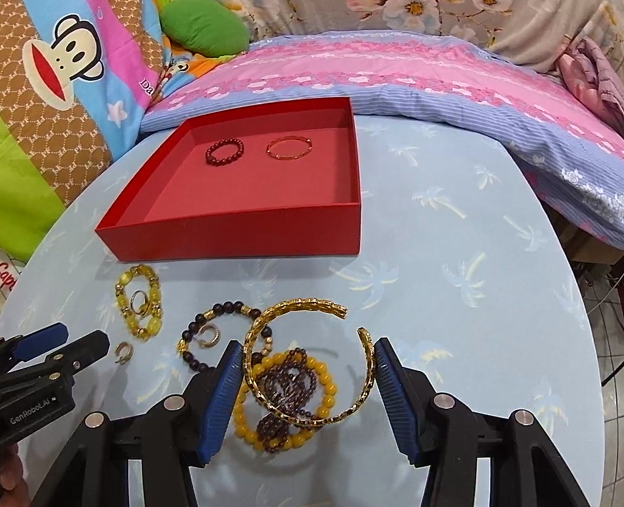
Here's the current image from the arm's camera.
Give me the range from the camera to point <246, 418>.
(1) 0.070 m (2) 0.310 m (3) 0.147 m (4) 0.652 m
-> 3
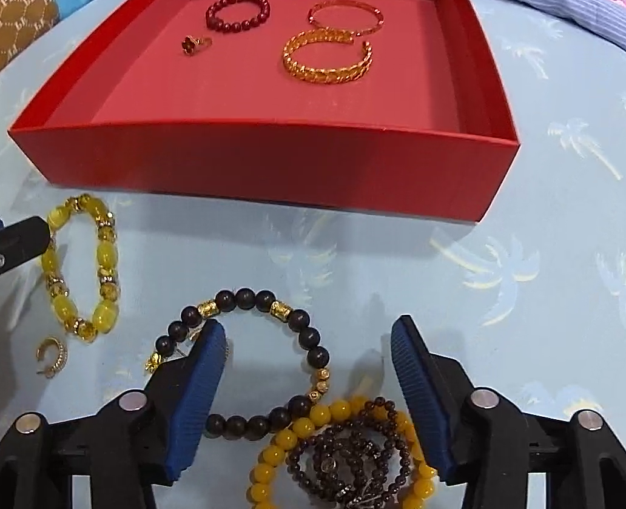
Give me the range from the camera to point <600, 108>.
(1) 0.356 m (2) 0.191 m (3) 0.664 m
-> 2
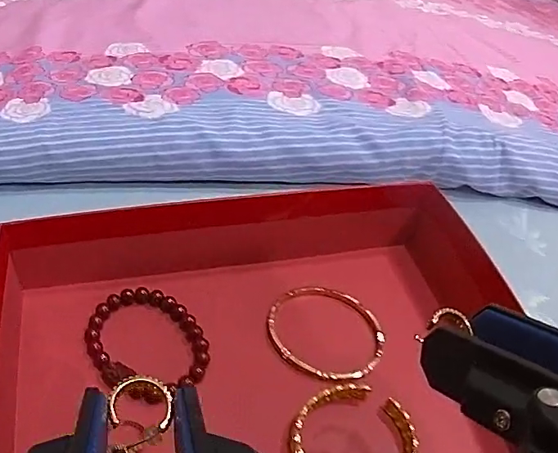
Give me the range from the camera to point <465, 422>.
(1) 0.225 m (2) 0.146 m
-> 1
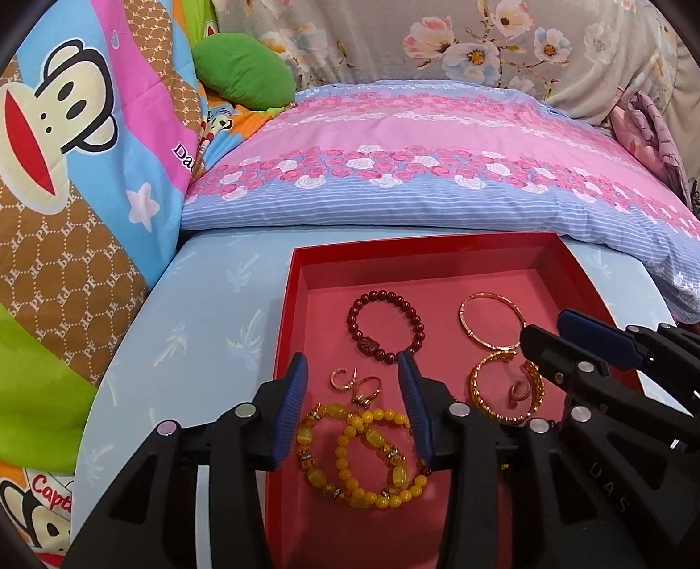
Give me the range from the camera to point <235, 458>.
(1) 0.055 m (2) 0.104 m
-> 1
